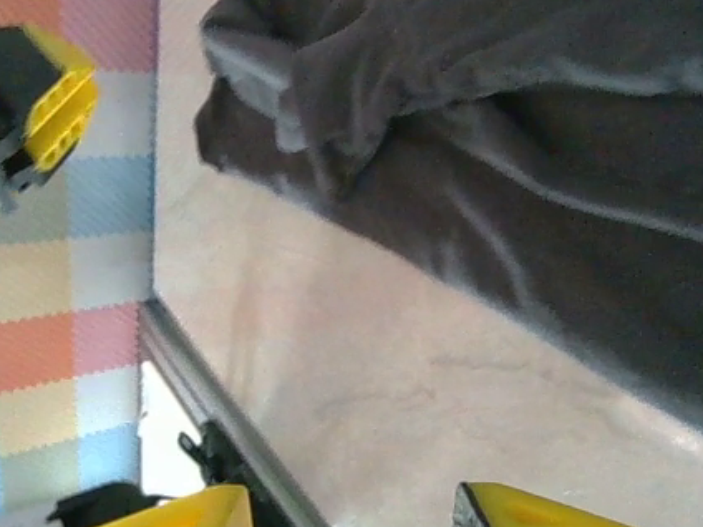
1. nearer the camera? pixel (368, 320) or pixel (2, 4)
pixel (368, 320)
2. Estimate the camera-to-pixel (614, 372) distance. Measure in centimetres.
23.1 centimetres
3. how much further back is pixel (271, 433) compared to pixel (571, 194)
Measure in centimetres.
26.9 centimetres
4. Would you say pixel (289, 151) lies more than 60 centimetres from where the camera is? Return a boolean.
false
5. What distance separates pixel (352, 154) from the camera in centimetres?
31.9 centimetres
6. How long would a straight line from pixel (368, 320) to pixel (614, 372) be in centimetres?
16.3 centimetres
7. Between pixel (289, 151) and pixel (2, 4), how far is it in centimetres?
35.5 centimetres
